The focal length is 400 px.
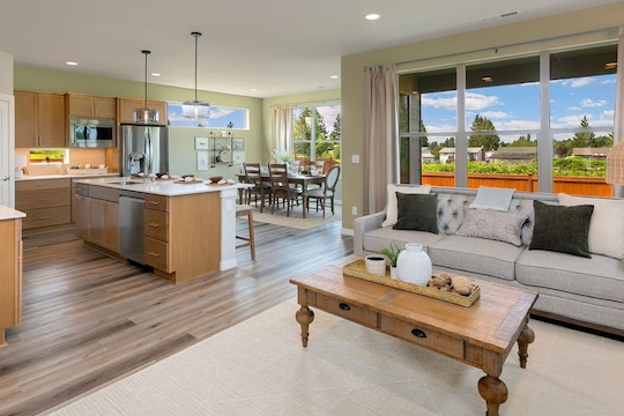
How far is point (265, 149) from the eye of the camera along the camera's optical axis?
35.5ft

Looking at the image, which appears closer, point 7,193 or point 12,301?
point 12,301

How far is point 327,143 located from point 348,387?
324 inches

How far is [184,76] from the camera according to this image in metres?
7.54

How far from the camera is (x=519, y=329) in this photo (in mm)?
1937

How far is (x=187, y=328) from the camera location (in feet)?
9.53

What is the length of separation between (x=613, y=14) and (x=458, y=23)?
55.8 inches

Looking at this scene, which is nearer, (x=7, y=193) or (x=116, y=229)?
(x=116, y=229)

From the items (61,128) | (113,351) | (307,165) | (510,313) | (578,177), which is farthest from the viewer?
(307,165)

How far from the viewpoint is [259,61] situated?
6.26 metres

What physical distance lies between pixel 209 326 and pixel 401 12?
350 centimetres

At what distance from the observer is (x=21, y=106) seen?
634cm

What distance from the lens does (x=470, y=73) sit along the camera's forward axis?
16.1ft

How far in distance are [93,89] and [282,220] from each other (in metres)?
4.31

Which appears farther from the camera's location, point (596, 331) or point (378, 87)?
point (378, 87)

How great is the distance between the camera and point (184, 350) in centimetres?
257

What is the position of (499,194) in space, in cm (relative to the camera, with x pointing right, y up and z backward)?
(184, 13, -388)

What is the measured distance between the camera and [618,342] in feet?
8.79

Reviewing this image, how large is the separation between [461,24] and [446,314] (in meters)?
3.70

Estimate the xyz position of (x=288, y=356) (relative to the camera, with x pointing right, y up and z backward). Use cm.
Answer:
(-15, -94, -251)

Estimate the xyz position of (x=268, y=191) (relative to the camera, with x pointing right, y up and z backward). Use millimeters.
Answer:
(-890, 344, -8111)

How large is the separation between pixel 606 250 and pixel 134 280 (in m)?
4.16

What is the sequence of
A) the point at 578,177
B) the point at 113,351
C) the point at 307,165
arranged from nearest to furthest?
the point at 113,351, the point at 578,177, the point at 307,165
